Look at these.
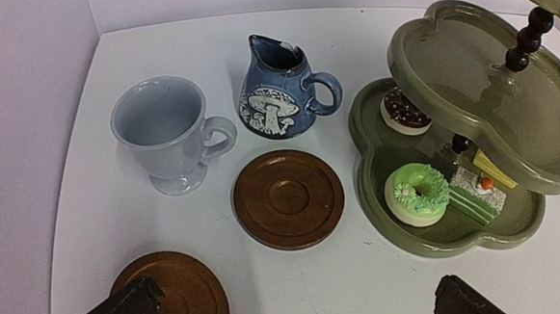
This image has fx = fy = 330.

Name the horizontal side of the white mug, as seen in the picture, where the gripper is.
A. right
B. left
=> A. right
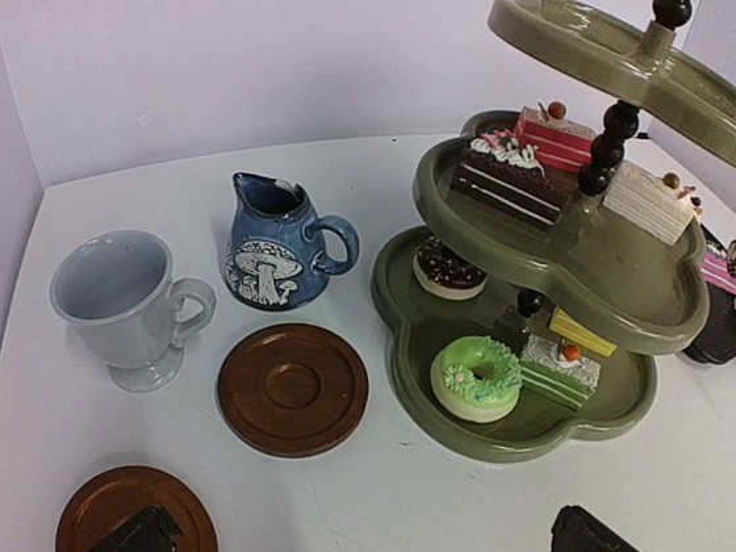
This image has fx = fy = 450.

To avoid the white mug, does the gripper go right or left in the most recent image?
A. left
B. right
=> B. right
